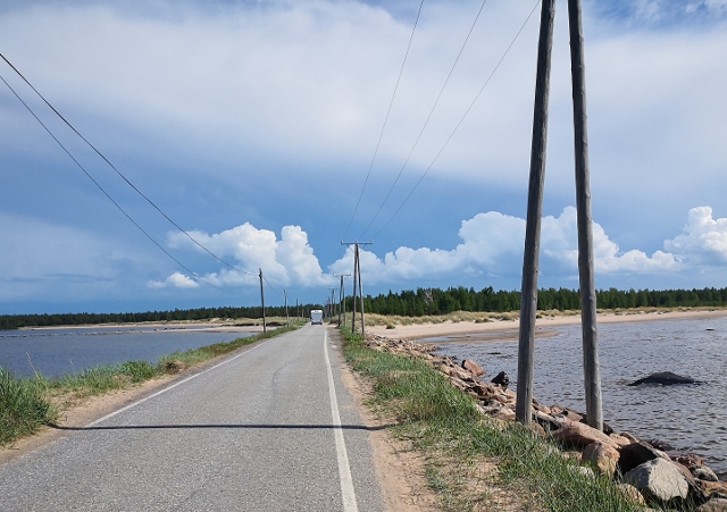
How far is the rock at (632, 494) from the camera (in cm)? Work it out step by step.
Opposite edges: (616, 484), (645, 503)
Physical size ~ 36.5 cm
Apparent size = sqrt((645 - 616)**2 + (503 - 484)**2) = 35 px
Focal length ~ 600 px
Depth = focal length * physical size / apparent size = 600 * 36.5 / 35 = 625.7 cm
